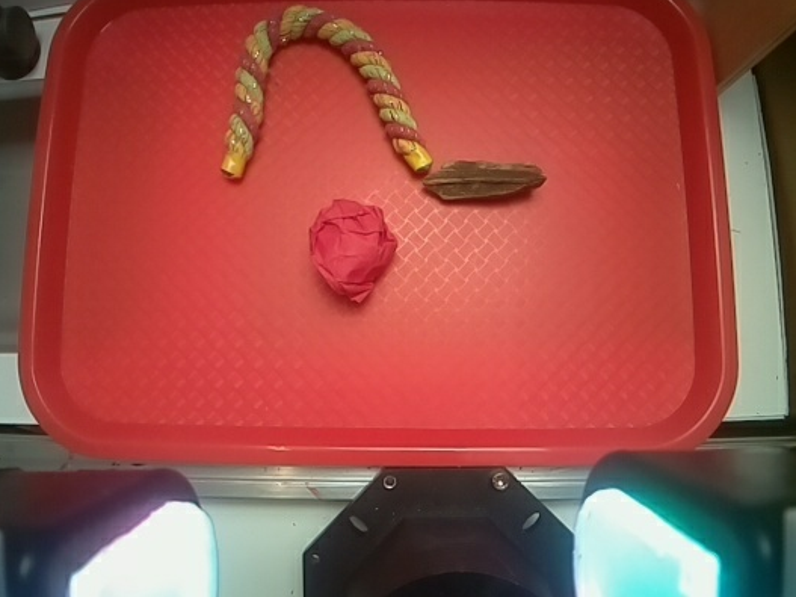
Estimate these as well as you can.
Prompt: For the log: distance between the red tray at (600,368) and the wood chip at (485,180)? Reply in plain English.
Response: The 3D distance between the red tray and the wood chip comes to 12.9 cm.

Prompt: Measure longest side of the wood chip. Reply in plain English.
Response: The physical length of the wood chip comes to roughly 7.2 cm.

Prompt: Find the true width of the red ball. Reply in plain English.
Response: Edge to edge, the red ball spans 4.7 cm.

Prompt: How far does the camera sit from the red tray? Reply in plain English.
Response: The red tray appears at a camera distance of 29.0 cm.

